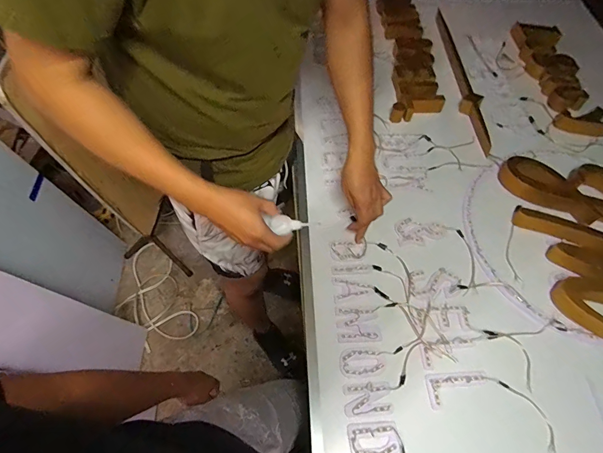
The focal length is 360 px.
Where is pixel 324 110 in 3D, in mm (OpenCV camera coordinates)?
(64, -310, 999)

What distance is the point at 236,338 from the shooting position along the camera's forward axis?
144.3 centimetres

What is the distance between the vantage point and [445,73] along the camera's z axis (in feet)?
3.430

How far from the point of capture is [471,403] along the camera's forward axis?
2.042 ft

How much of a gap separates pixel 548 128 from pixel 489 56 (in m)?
0.314

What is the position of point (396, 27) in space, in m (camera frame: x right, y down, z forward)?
(0.295, -0.611, 1.146)

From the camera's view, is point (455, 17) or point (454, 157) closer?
point (454, 157)

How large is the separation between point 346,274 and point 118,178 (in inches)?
28.77

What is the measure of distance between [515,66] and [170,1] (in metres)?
1.074

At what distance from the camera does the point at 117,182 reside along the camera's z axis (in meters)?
1.063

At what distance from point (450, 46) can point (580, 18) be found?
43.6 cm

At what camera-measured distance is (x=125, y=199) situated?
1.118 meters

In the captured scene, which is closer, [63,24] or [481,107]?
[63,24]

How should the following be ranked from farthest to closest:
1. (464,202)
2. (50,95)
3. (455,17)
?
(455,17) → (464,202) → (50,95)

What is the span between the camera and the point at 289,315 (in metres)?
1.435

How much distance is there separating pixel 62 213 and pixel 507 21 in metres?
1.651

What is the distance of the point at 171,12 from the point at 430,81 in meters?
0.783

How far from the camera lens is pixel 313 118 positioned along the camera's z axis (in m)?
0.988

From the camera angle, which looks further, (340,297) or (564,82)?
(564,82)

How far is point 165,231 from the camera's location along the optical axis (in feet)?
5.611

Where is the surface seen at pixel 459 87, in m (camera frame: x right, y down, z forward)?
(0.448, -0.390, 1.029)

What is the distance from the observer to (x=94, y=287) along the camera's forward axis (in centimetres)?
145.3

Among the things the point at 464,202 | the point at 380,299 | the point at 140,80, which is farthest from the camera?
the point at 464,202
